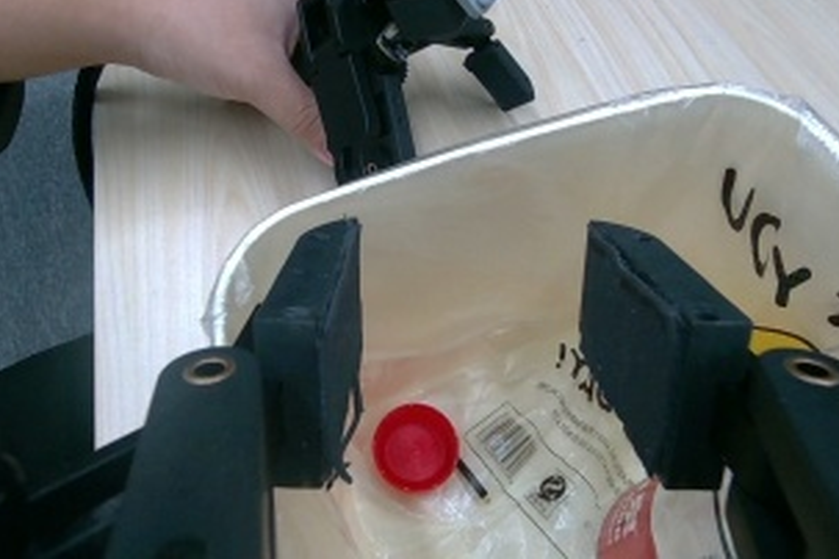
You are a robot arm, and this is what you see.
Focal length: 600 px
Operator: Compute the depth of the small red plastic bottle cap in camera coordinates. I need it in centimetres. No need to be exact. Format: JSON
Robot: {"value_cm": 23}
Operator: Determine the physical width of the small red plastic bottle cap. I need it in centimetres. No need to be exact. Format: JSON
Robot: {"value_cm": 3}
